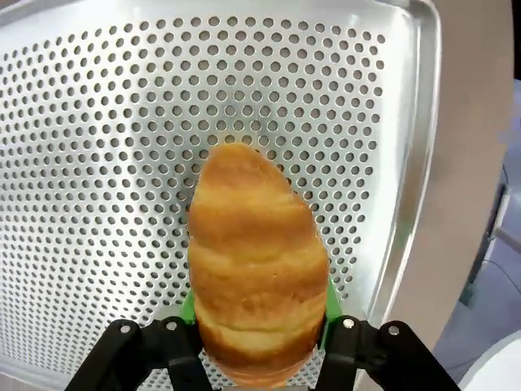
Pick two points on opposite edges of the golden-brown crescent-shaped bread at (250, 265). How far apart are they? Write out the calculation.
Physical size ≈ 5.0 cm
Opposite edges: (189, 265), (327, 265)
Apparent size = 327 − 189 = 138 px
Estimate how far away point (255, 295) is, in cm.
9.5
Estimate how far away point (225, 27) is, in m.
0.12
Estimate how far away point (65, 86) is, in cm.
11.6
